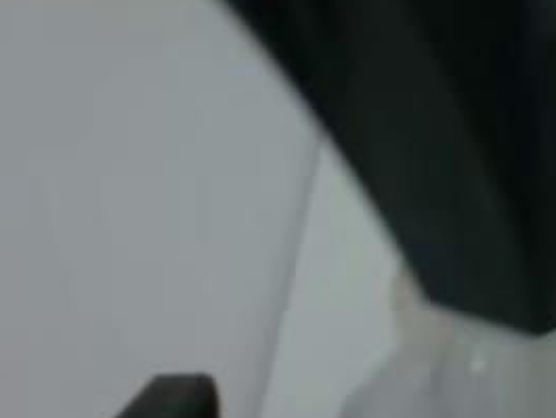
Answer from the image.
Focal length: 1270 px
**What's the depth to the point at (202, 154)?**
49.1 centimetres

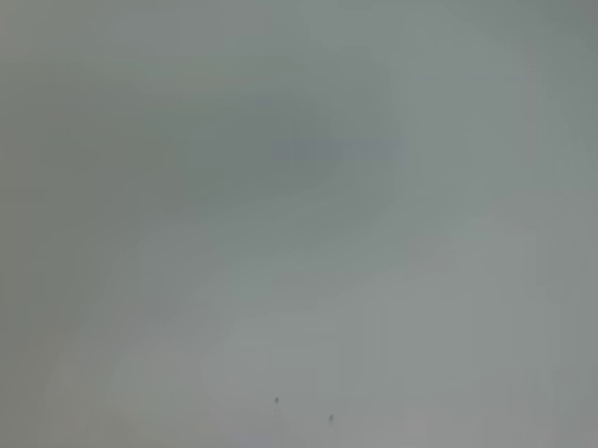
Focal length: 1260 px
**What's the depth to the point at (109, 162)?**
42.0 centimetres

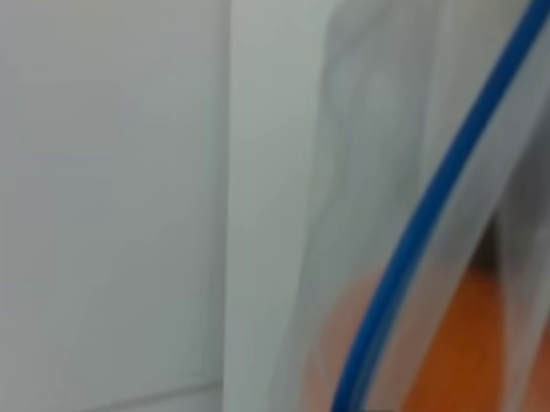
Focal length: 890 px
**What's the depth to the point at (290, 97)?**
43.0 centimetres

